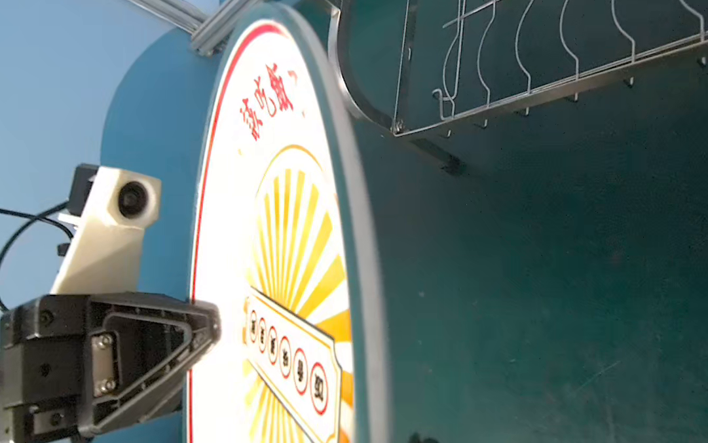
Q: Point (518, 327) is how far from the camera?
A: 33.4 cm
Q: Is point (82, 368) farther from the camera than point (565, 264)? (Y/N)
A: N
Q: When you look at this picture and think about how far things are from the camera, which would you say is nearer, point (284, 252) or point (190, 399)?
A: point (284, 252)
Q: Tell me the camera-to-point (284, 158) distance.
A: 16.9 cm
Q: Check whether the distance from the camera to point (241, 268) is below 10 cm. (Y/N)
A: N
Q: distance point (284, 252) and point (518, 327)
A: 22.9 cm
